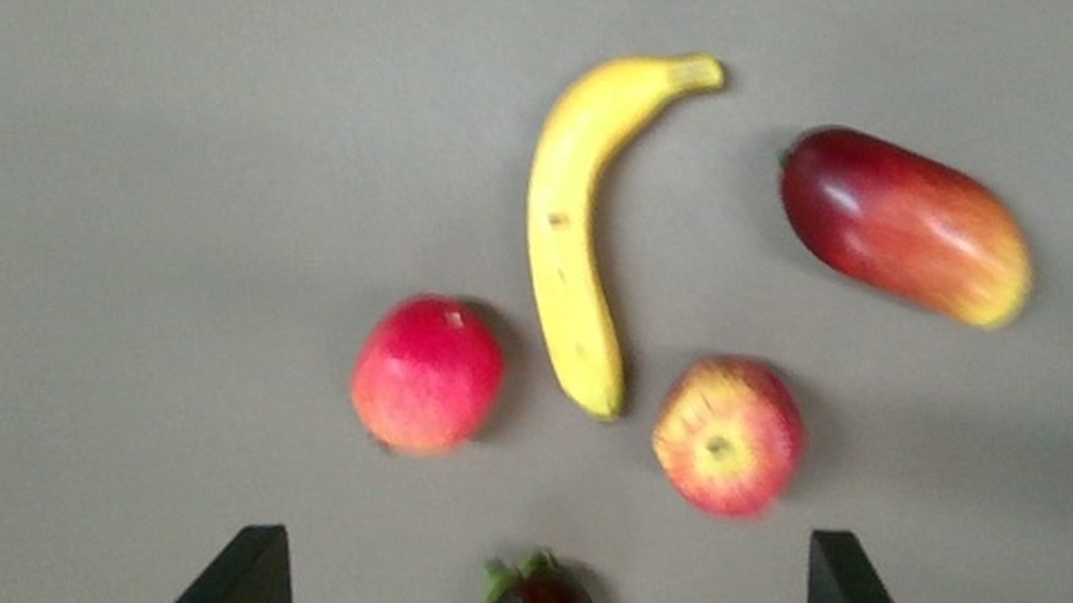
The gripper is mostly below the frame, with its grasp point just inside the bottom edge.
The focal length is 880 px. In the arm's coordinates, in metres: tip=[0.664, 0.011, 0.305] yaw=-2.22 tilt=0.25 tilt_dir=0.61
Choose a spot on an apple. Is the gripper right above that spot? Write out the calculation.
Apple: pixel (729, 438)
Going straight down, the gripper lands at: (716, 363)
Gap right in the picture ≈ 0.008 m
Gap up in the picture ≈ -0.030 m
Picture right, in the arm's axes = (cos(yaw), sin(yaw)) = (cos(-2.22), sin(-2.22)) = (-0.605, -0.797)
Picture up, in the arm's axes = (-sin(yaw), cos(yaw)) = (0.797, -0.605)
Move = gap right × picture right + gap up × picture up = 0.008 × (-0.605, -0.797) + (-0.030) × (0.797, -0.605) = (-0.029, 0.012) m
Goal = tip + move = (0.664, 0.011) + (-0.029, 0.012) = (0.635, 0.023) m
Distance to move = √((-0.029)² + 0.012²) = 0.031 m
Lined up (within 0.02 m)? 0.031 ≥ 0.02, so no
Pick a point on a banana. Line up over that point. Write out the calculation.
Banana: pixel (624, 91)
Going straight down, the gripper lands at: (716, 363)
Gap right in the picture ≈ -0.042 m
Gap up in the picture ≈ 0.131 m
Picture right, in the arm's axes = (cos(yaw), sin(yaw)) = (cos(-2.22), sin(-2.22)) = (-0.605, -0.797)
Picture up, in the arm's axes = (-sin(yaw), cos(yaw)) = (0.797, -0.605)
Move = gap right × picture right + gap up × picture up = -0.042 × (-0.605, -0.797) + 0.131 × (0.797, -0.605) = (0.130, -0.046) m
Goal = tip + move = (0.664, 0.011) + (0.130, -0.046) = (0.794, -0.035) m
Distance to move = √(0.130² + (-0.046)²) = 0.138 m
Lined up before the move (within 0.02 m)? 0.138 ≥ 0.02, so no
